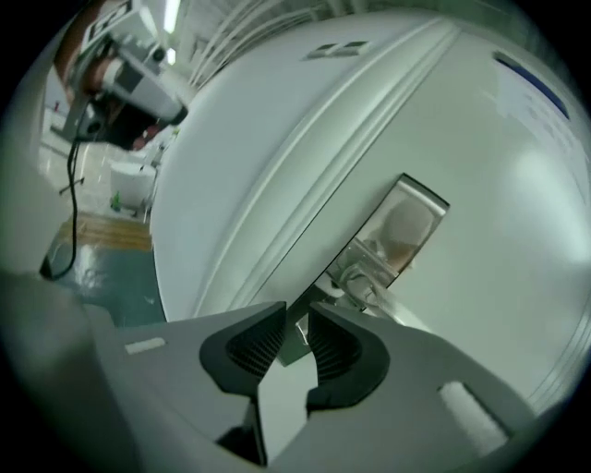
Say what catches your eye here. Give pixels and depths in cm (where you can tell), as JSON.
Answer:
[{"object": "plate", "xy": [410, 217], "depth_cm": 12.5}, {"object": "key", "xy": [300, 332]}]

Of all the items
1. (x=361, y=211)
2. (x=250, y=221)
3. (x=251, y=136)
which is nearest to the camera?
(x=361, y=211)

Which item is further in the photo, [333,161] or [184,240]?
[184,240]

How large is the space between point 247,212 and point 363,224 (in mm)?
178

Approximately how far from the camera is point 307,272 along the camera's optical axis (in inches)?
7.46

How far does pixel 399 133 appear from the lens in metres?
0.140

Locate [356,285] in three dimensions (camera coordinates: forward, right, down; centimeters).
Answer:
(14.2, 6.5, 5.5)

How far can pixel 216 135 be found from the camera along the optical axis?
30.4 cm

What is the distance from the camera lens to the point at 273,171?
0.207 m

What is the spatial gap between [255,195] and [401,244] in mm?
213

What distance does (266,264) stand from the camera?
0.223 metres

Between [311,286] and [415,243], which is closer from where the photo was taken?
[415,243]

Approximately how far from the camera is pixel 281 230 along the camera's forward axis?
21.1cm

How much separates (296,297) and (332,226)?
11.2 centimetres

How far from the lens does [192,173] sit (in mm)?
311

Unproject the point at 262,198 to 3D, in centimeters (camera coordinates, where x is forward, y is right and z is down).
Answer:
(21.7, -5.6, -5.9)

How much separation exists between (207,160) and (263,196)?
0.258 meters

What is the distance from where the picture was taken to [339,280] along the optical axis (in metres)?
0.156
